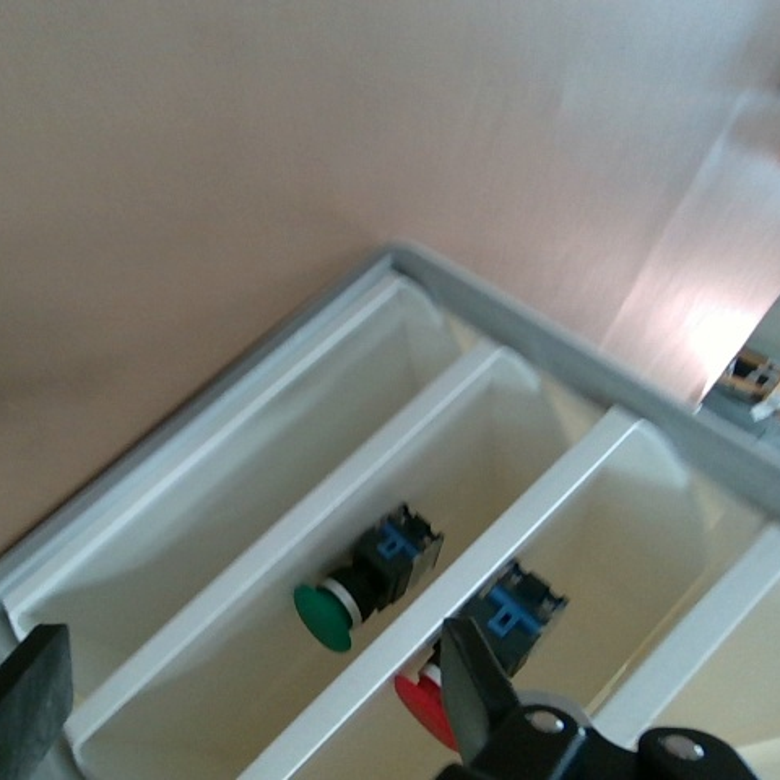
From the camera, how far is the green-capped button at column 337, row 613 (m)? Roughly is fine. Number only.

0.30

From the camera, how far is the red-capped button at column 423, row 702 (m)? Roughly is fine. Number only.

0.25

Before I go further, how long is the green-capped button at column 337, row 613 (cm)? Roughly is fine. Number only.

4

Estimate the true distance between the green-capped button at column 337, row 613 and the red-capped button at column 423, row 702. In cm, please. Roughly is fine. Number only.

6

